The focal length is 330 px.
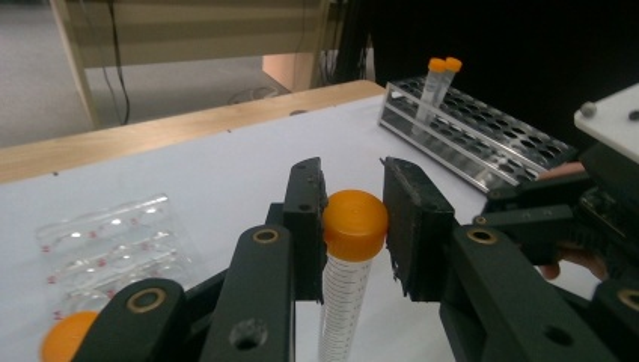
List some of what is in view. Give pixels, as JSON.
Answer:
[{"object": "clear graduated tube", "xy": [342, 294]}]

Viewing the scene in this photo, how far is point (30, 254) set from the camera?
26.6 cm

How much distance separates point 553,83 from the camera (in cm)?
93.4

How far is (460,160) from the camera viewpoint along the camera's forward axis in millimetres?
448

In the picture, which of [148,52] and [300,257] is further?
[148,52]

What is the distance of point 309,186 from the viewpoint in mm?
91

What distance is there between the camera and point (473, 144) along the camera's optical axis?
439 millimetres

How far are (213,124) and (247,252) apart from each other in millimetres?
468

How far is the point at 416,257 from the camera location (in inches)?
3.20

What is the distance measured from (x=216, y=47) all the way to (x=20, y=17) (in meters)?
2.182

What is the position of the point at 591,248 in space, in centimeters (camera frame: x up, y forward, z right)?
(-3.5, 16.8, 14.1)

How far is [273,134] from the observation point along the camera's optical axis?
46.6 centimetres

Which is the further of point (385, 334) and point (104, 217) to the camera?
point (385, 334)

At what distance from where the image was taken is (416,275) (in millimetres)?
83

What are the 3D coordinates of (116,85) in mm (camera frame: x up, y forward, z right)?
(445, 1508, -939)

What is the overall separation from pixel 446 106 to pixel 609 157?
32.6cm

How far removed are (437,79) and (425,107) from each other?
0.137 feet

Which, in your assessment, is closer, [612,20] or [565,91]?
[612,20]
